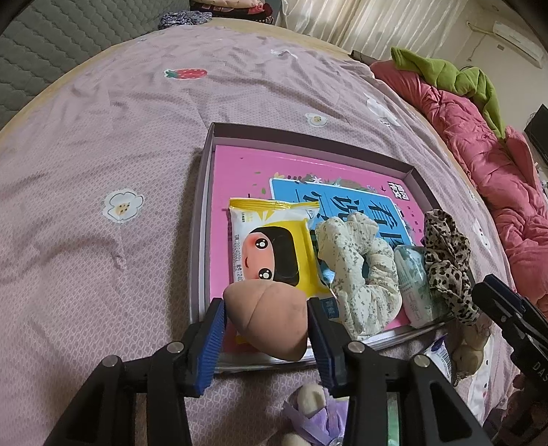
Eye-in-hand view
How much distance separates the camera from the point at (393, 136), in cm? Answer in JSON.
Answer:
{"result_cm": 38.3}
Is there a shallow box in view? Answer in JSON.
Answer:
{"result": true}
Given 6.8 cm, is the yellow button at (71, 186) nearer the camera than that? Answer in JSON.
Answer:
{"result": null}
Give a pixel on a bed, and its distance along the optical axis in cm. Answer in JSON.
Answer:
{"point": [85, 171], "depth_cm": 15.9}
